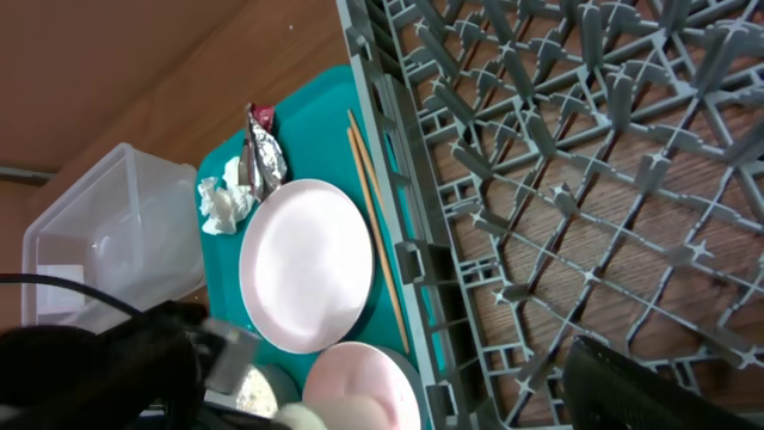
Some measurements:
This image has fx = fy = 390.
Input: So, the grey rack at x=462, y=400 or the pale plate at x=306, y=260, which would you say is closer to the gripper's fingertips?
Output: The grey rack.
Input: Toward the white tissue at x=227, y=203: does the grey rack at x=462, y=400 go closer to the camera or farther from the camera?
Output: Farther.
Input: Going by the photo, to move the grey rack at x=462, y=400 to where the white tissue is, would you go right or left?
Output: Left.
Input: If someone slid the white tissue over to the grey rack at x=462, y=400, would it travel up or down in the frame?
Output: Down.
